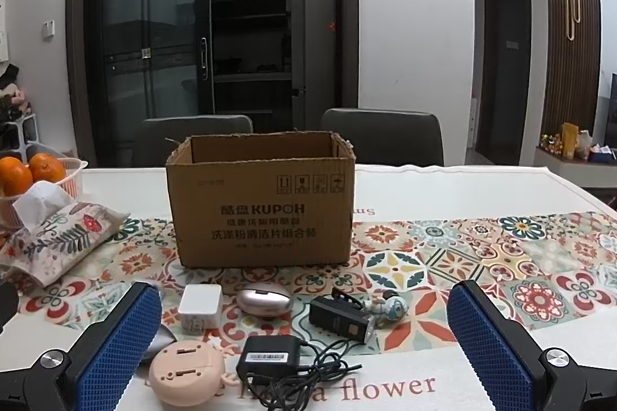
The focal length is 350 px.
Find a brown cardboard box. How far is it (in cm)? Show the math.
Position in the image: (252, 199)
Edge pixels: (170, 202), (353, 196)
Span in the image = √((353 - 170)² + (202 - 196)²) = 183 px
Physical span ≈ 22.1 cm
Depth = focal length · physical span / span in the image = 350 · 22.1 / 183 = 42.3 cm
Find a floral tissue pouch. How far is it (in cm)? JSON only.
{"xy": [42, 255], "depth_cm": 36.9}
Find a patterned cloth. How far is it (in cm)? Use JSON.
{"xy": [546, 270], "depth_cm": 41.0}
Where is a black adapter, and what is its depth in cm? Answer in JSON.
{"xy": [267, 359], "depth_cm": 27.1}
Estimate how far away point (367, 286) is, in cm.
41.6
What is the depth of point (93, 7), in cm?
149.5
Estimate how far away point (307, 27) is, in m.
1.687
